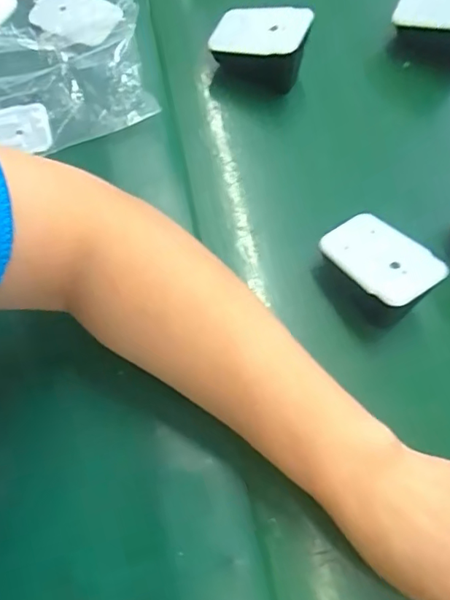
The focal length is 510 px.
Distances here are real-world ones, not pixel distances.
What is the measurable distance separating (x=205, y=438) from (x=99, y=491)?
73 millimetres

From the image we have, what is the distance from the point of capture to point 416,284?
312mm

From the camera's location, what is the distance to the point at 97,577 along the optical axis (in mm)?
271

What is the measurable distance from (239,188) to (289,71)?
0.316ft

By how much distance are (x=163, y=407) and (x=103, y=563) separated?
0.320ft

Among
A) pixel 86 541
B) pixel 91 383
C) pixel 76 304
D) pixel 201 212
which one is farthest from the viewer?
pixel 201 212

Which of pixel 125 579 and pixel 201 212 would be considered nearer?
pixel 125 579

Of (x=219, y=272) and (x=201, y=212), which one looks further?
(x=201, y=212)

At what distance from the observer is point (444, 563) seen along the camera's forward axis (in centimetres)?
23.1

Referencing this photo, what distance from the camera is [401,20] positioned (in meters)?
0.424

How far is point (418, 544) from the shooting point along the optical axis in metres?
0.235

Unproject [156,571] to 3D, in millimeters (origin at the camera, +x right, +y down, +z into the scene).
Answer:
(-38, 152, 266)

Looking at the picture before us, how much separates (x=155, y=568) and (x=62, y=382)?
12.6cm

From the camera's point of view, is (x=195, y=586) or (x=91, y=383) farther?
(x=91, y=383)

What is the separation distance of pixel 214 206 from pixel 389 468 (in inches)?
8.23

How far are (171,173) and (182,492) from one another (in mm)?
218

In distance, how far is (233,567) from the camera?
0.870 feet

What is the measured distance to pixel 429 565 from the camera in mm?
233

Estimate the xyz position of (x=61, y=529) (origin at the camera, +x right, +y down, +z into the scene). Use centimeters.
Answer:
(-9.9, 13.8, 28.3)

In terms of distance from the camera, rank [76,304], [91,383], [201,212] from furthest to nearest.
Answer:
[201,212] → [91,383] → [76,304]

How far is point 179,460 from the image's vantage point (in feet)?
0.953

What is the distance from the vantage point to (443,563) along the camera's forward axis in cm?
23.1

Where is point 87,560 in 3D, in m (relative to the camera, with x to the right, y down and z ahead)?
(-0.080, 0.152, 0.275)
